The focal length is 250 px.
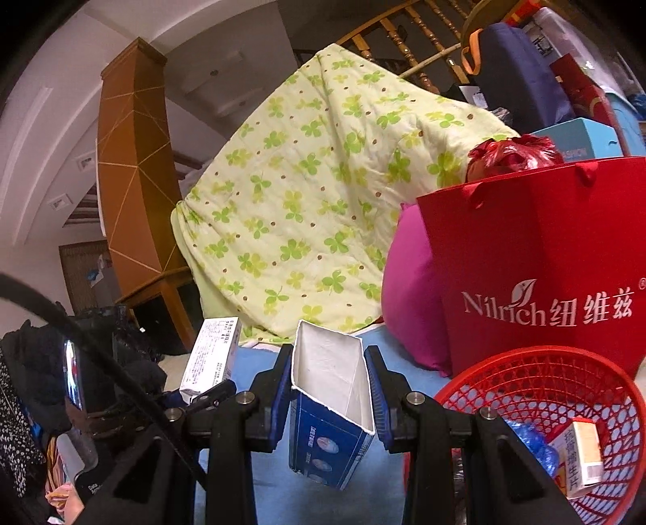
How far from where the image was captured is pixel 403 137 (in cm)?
58.7

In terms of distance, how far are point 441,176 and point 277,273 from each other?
0.734 m

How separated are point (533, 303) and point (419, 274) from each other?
0.855 feet

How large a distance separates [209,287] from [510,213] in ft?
3.851

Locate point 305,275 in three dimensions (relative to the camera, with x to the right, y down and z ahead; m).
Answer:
(-0.090, -0.040, 1.018)

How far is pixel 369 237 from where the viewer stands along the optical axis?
92.2 centimetres

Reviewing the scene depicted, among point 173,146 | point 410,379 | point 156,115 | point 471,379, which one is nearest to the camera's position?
point 471,379

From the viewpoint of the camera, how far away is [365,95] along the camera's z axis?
0.747 metres

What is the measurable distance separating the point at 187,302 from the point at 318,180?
2.695 feet

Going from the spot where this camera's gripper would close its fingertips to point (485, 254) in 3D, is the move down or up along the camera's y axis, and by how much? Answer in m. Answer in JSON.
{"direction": "up", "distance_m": 0.071}

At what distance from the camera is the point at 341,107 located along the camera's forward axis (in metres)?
0.793

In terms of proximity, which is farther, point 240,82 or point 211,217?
point 240,82

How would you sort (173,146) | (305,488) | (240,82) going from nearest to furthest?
1. (305,488)
2. (240,82)
3. (173,146)

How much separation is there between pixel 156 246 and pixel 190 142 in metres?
2.716

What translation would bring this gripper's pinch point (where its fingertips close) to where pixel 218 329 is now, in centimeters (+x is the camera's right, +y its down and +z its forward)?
(-11.8, 1.1, 11.7)

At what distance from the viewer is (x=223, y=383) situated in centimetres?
19.7

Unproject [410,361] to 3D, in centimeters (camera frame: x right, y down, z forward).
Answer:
(18.2, 16.8, 51.0)

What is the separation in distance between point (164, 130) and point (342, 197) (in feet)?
4.095

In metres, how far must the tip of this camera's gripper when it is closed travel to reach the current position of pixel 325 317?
0.779

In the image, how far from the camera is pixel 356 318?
2.881 ft

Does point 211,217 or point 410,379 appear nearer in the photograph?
point 410,379

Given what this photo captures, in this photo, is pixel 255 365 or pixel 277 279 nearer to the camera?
pixel 255 365

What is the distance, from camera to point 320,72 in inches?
35.04

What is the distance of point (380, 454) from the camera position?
29.5 centimetres

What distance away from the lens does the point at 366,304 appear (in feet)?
2.962

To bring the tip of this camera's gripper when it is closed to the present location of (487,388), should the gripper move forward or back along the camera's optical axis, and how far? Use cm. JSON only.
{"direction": "forward", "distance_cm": 8.3}

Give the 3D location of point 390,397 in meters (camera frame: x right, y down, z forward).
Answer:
(0.021, 0.038, 0.075)
